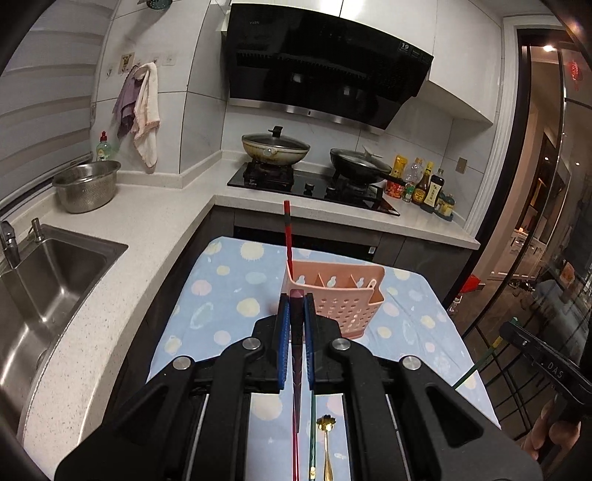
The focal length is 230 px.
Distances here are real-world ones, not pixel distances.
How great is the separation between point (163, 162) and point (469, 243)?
4.692ft

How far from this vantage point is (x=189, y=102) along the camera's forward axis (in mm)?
621

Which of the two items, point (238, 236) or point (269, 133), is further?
point (269, 133)

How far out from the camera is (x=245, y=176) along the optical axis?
94.4 centimetres

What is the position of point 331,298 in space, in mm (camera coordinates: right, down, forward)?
(53, 88, 336)

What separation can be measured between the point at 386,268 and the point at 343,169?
558mm

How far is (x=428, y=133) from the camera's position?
1.20m

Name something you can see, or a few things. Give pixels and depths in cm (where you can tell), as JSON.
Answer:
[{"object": "steel sink", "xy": [55, 281]}, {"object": "blue dotted cloth", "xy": [229, 296], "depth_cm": 44.9}, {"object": "gold spoon", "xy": [326, 444]}, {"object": "metal colander bowl", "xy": [87, 184]}, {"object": "white counter", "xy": [155, 229], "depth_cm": 49.7}, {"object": "pink perforated caddy", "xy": [344, 311], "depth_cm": 36.1}]

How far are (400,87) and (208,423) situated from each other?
116.8 centimetres

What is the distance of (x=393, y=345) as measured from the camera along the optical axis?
1.363 ft

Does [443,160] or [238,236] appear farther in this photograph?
[443,160]

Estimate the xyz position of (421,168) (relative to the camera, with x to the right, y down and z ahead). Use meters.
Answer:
(0.786, -0.449, 1.224)

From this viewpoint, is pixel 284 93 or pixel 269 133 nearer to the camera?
pixel 284 93

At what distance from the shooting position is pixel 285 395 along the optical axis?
29.3 centimetres

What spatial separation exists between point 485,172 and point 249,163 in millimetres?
1253

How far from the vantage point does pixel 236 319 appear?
1.315 feet

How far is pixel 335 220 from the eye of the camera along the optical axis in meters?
0.83

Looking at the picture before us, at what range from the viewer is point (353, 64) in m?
0.74
